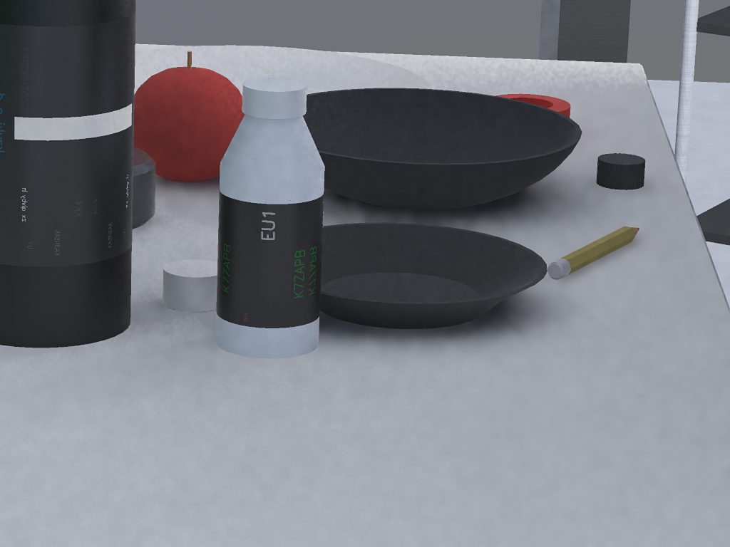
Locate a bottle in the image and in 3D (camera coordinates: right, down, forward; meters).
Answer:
[270,227], at (-0.044, -0.021, 1.398)

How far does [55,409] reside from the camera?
133.3 cm

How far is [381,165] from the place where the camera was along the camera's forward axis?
1.630 m

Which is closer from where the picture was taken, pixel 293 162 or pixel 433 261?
pixel 293 162

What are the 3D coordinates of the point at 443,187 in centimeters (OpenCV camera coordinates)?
(4.3, -4.7, 164.1)

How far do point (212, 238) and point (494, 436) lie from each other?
1.103 ft

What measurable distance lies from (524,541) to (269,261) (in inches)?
10.07

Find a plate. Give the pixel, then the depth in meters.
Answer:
(419, 273), 1.548 meters

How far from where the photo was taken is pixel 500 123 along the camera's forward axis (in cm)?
178.2

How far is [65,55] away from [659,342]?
32.2 centimetres

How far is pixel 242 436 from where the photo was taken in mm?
1308

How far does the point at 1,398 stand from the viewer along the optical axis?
4.415 feet

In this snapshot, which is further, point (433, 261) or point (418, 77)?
point (418, 77)

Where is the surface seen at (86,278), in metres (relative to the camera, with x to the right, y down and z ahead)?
(-0.132, 0.003, 1.417)

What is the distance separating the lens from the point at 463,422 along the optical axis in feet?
4.388

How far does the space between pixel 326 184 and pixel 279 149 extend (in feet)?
0.907

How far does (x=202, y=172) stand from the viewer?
1.706 m

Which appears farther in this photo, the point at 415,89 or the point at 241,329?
the point at 415,89

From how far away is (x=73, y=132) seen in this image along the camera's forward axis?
1.393m
